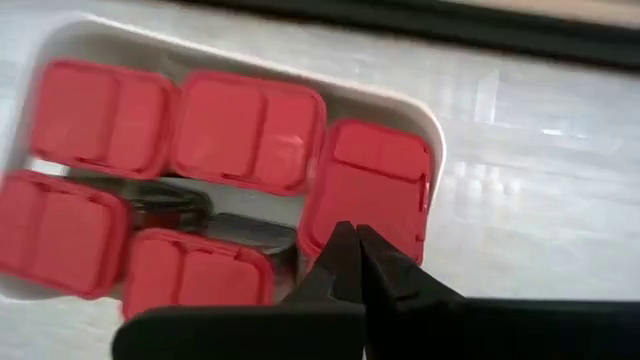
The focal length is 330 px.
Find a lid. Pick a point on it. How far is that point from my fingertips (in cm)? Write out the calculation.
Where the fingertips would meet: pixel (356, 237), depth ≈ 10.9 cm
Lid: pixel (63, 219), depth ≈ 14.4 cm
Forward = object depth − fingertip depth = 14.4 − 10.9 = 3.5 cm
Right of the fingertips ≈ -12.8 cm
Down from the fingertips ≈ -0.2 cm
Total distance = √(forward² + right² + down²) = √(3.5² + (-12.8)² + (-0.2)²) = 13.3 cm
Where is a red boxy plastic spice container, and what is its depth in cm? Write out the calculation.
Pixel: (194, 270)
Edge pixels: (127, 275), (267, 260)
Span in the image = √((267 − 127)² + (275 − 260)²) = 141 px
Actual span ≈ 6.4 cm
Distance from the camera = focal length × actual span / span in the image = 330 × 6.4 / 141 = 15.0 cm
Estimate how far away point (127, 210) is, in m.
0.14
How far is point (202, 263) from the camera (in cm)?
13.9
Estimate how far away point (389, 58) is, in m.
0.22
